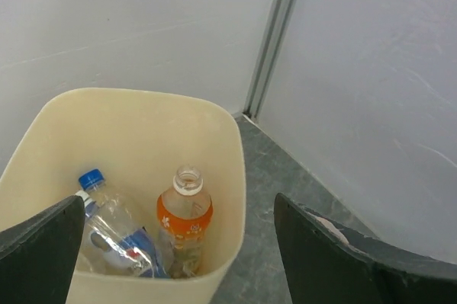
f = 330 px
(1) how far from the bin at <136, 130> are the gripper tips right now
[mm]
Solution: 258 mm
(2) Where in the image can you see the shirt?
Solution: Not in this picture
